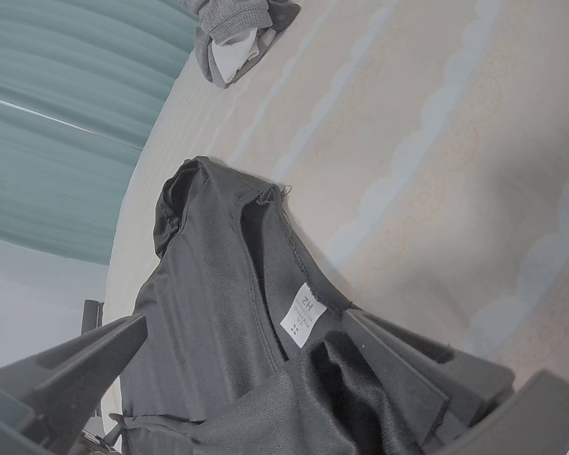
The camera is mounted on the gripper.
[INFO] which farther the surface at (178,47) vs the surface at (360,323): surface at (178,47)
[INFO] nearer to lens (the surface at (322,40) / the surface at (403,252)): surface at (403,252)
[INFO] Euclidean the surface at (178,47)–the surface at (308,40) (cm): 142
[INFO] 3D dist the surface at (360,323) to the surface at (199,338) (cm): 16
[INFO] camera depth of the surface at (308,40) (cm): 17
[INFO] the surface at (336,324) camera distance (cm): 10
[INFO] distance the surface at (403,252) to the surface at (322,40) (cm): 19
